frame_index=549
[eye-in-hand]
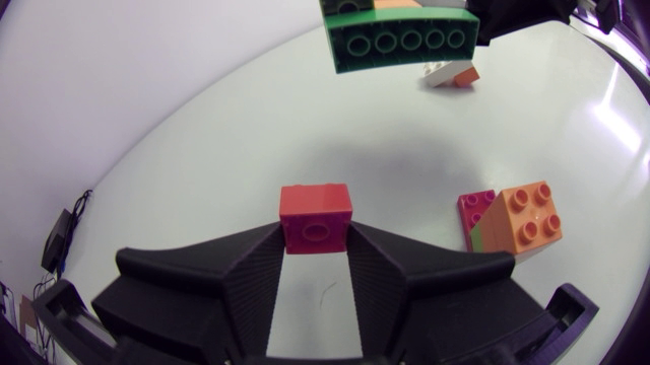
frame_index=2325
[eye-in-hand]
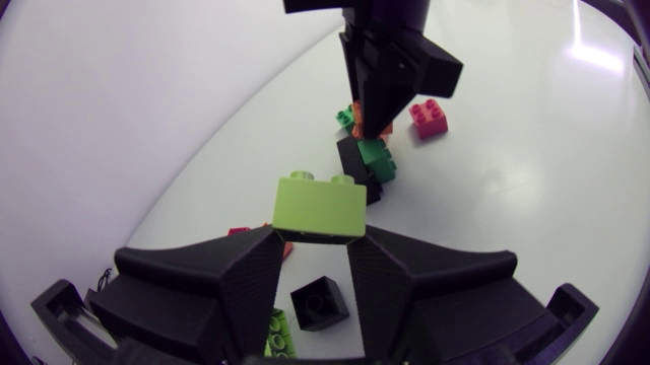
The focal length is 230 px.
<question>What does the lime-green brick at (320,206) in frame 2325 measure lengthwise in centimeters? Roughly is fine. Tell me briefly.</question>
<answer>Around 3 centimeters, longest side.</answer>
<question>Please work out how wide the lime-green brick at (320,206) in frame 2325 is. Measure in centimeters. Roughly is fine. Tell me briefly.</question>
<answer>About 2 centimeters, judging by the image.</answer>
